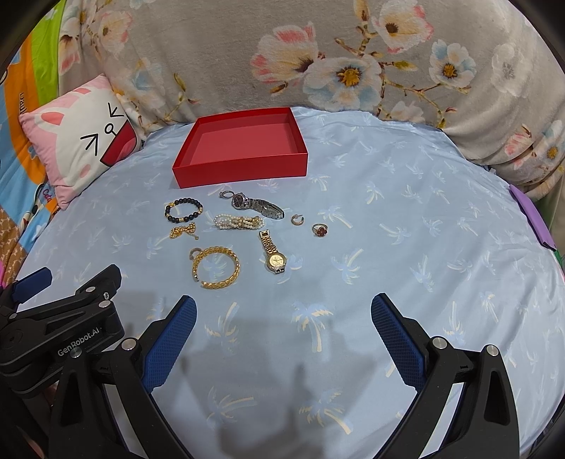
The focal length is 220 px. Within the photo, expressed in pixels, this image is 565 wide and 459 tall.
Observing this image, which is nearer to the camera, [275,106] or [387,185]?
[387,185]

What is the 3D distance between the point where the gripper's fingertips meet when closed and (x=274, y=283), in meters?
0.115

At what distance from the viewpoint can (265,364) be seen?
0.593 feet

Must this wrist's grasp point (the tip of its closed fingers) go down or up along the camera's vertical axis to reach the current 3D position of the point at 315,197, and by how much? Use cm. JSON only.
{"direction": "up", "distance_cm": 10.1}

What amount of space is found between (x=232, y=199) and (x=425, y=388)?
0.331m

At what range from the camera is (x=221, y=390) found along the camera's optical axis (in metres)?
0.161

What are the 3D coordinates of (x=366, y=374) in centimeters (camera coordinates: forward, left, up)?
(16.8, -7.8, -13.1)

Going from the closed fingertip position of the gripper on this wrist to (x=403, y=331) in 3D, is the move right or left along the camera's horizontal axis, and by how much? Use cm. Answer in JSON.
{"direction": "right", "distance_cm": 4.8}

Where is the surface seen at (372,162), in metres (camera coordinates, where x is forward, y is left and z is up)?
(0.411, -0.184, 0.155)

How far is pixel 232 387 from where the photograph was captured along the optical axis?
0.538 feet

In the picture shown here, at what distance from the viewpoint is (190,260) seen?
263 mm

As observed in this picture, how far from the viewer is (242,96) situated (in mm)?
534

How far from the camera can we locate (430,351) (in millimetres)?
60

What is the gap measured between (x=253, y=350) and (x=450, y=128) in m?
0.778

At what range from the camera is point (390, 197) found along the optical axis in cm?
34.9

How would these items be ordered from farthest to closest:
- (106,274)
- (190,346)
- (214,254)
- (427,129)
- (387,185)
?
(427,129)
(387,185)
(214,254)
(190,346)
(106,274)

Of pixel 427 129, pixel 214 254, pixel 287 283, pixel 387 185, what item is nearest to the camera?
pixel 287 283

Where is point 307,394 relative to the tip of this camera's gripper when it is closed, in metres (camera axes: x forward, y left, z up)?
(0.030, -0.020, -0.105)

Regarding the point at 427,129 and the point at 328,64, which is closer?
the point at 328,64

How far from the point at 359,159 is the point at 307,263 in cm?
28.5

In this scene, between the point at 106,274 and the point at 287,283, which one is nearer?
the point at 106,274

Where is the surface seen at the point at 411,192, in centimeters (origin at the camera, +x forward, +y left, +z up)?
(36.0, -24.2, 8.5)

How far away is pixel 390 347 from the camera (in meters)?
0.084

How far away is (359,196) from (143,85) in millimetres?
703

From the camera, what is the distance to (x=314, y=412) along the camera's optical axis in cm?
14.7

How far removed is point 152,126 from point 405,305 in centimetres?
83.0

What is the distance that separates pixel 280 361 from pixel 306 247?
144 millimetres
